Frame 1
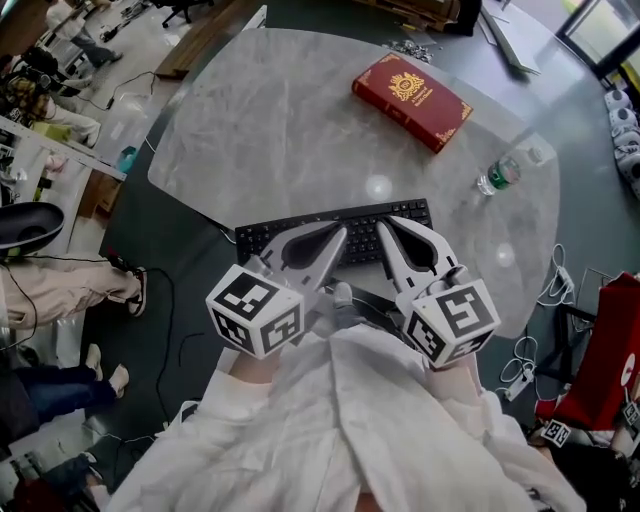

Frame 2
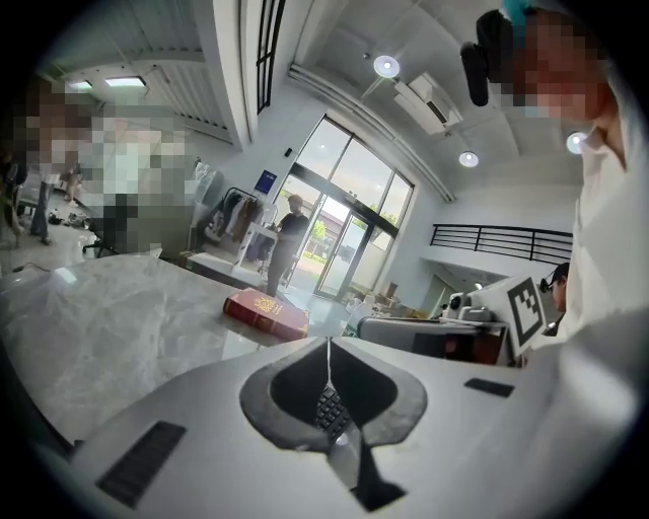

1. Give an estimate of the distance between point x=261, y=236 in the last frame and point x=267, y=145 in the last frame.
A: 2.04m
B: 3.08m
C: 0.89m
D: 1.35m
A
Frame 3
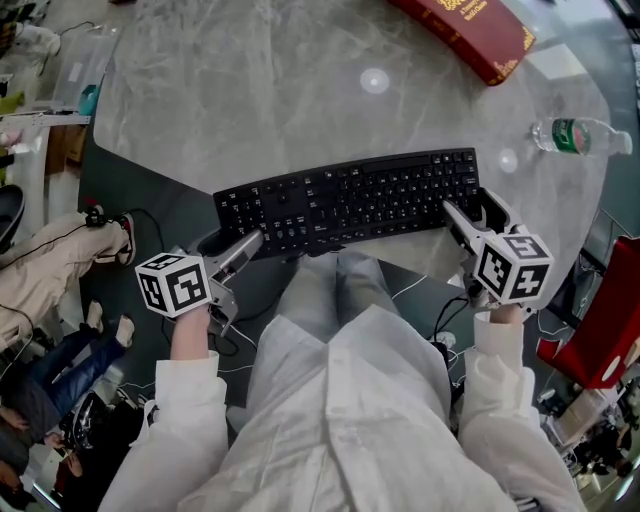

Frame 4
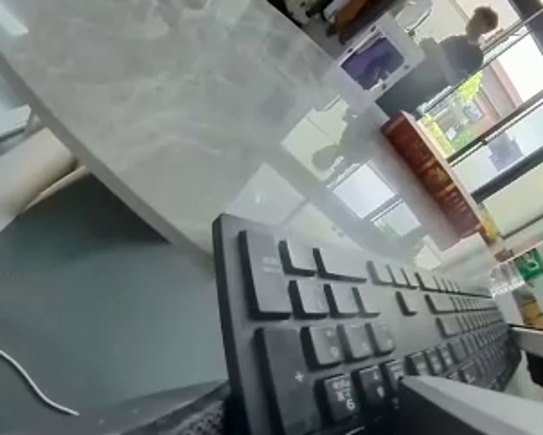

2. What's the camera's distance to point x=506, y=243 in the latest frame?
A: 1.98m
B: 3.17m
B
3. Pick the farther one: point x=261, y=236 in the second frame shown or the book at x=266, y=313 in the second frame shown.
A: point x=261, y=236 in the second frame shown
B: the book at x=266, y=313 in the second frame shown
A
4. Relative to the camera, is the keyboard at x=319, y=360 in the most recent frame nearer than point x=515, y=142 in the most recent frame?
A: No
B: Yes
B
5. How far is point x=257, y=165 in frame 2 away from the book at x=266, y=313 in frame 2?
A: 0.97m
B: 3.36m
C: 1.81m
B
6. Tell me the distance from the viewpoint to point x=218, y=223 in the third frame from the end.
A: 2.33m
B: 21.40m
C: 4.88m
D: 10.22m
A
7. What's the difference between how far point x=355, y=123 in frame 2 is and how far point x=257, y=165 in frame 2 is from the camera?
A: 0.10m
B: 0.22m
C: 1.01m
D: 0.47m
D
